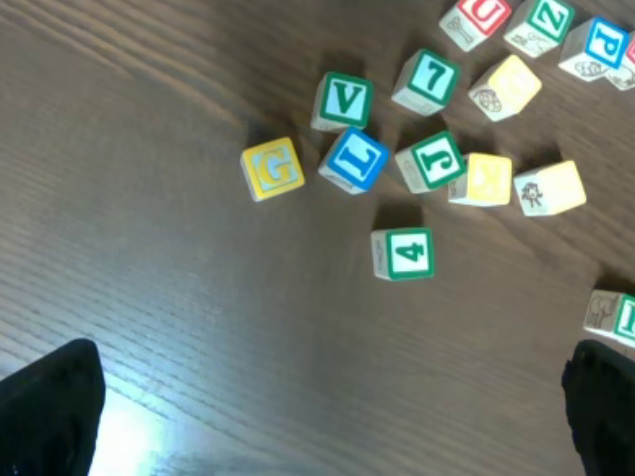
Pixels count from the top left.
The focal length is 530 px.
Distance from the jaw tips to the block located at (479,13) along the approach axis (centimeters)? 29.4
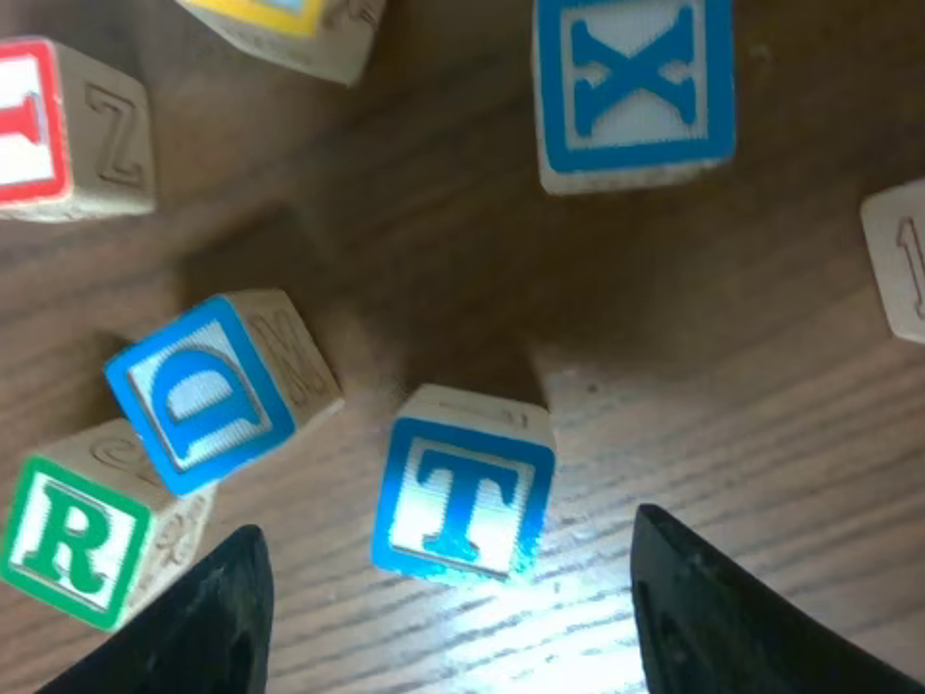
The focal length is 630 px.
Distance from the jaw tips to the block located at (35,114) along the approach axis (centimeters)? 5.3
